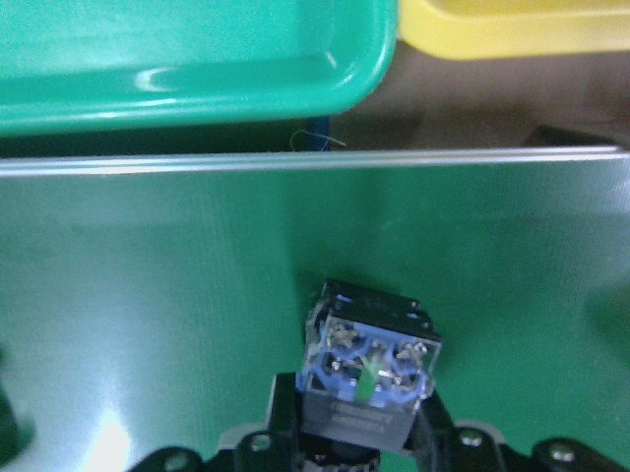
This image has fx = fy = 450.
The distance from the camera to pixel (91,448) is 17.9 centimetres.
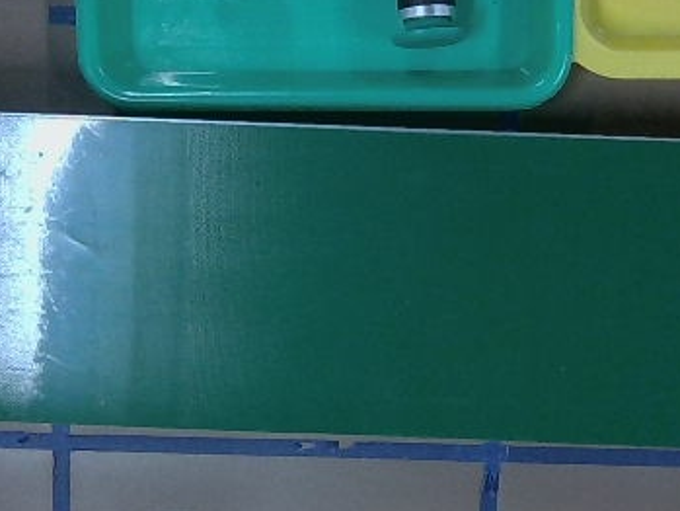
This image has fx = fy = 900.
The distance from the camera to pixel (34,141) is 43.6 centimetres.
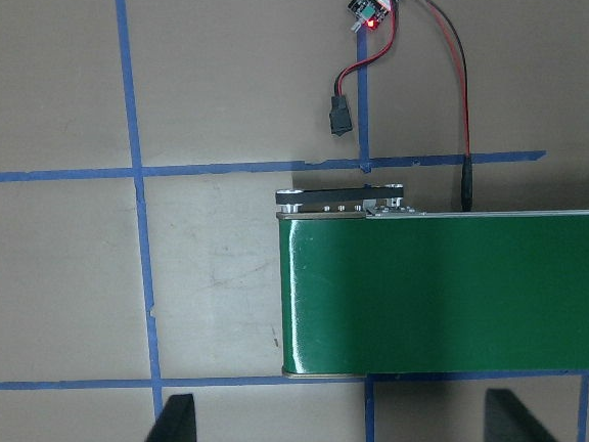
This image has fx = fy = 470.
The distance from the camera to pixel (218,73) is 49.1 centimetres.
